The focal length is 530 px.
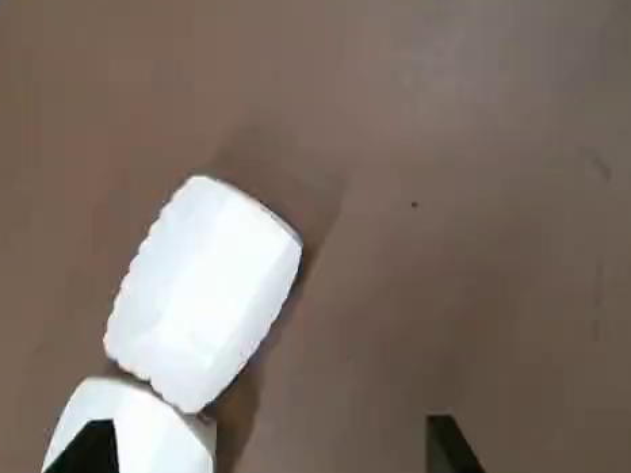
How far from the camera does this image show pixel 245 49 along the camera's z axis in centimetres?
32.0

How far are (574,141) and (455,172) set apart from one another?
0.214 feet

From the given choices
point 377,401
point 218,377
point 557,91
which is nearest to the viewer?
point 557,91

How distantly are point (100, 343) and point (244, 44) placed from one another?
23.2 cm

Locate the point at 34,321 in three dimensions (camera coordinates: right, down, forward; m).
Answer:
(-0.209, 0.064, 0.384)

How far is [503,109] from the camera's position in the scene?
11.59 inches

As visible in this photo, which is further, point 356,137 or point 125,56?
point 125,56

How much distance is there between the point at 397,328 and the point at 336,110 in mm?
139

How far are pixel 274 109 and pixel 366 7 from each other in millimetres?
79

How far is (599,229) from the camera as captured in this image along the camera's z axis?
0.294 meters

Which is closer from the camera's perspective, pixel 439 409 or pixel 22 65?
pixel 439 409

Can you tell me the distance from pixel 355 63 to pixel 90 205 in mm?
204

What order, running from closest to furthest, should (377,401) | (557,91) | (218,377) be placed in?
(557,91) → (218,377) → (377,401)

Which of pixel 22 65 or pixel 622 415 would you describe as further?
pixel 22 65

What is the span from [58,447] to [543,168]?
34.9 centimetres

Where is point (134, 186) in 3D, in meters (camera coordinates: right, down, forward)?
(-0.122, -0.034, 0.351)

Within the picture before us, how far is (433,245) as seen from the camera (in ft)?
1.031

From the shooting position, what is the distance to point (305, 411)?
348 millimetres

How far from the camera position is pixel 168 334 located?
0.307 m

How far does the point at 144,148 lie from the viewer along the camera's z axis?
345 mm

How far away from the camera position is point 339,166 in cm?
31.9

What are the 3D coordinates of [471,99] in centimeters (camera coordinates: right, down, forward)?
(8.8, -7.7, 29.7)

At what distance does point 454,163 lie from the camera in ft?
0.999
